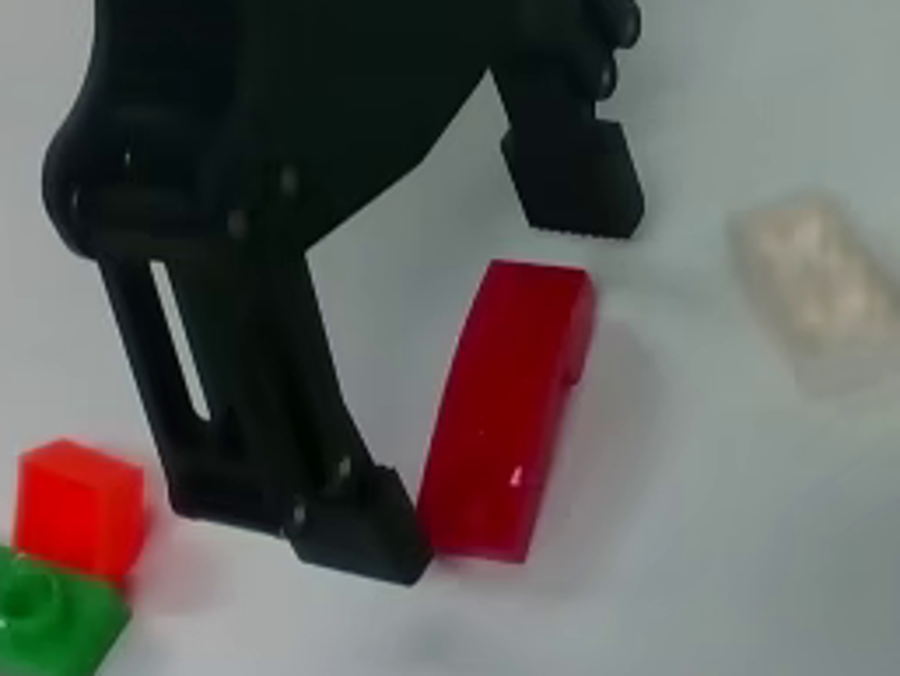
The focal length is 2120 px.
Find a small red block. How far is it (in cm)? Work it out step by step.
Position in the image: (82, 502)
Edges: (20, 490), (148, 535)
Size in the image = √((148 − 20)² + (535 − 490)²) = 136 px
Real size ≈ 2.0 cm
Distance = focal length × real size / size in the image = 2120 × 2.0 / 136 = 31.2 cm
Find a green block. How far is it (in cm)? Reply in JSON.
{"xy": [1, 611], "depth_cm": 29.7}
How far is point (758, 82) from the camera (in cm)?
35.4
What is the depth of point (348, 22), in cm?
24.1
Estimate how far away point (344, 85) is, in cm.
24.3
